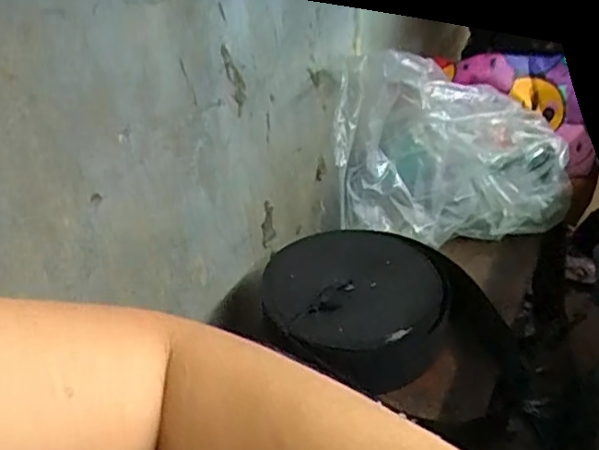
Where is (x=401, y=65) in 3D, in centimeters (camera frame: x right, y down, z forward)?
(14.0, -22.0, 82.4)

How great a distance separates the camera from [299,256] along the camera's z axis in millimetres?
739

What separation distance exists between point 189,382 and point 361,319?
1.443 feet

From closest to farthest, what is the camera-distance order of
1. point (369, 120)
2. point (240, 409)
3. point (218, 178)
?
point (240, 409), point (218, 178), point (369, 120)

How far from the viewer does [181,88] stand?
1.965 ft

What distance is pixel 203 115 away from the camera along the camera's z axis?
653 millimetres

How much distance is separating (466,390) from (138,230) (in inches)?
15.49

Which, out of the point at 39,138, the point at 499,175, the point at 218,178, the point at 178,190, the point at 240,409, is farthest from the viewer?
the point at 499,175

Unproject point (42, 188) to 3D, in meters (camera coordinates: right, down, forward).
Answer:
(-0.214, -0.030, 0.498)

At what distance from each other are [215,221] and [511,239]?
0.42m

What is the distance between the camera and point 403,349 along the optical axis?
2.091 feet

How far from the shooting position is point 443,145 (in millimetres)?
872

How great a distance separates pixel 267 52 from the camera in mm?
733

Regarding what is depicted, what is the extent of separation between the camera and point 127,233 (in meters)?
0.60

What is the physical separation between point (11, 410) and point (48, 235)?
349 mm

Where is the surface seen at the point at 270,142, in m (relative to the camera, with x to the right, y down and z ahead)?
(-0.039, -0.111, 0.802)

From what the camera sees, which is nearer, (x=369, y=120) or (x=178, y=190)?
(x=178, y=190)

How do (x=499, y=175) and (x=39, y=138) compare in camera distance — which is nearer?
(x=39, y=138)

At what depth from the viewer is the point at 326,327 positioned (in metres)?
0.63

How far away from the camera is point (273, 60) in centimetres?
74.8

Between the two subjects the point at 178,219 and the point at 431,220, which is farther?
the point at 431,220

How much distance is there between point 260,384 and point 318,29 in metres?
0.68

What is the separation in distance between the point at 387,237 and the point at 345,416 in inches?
22.00
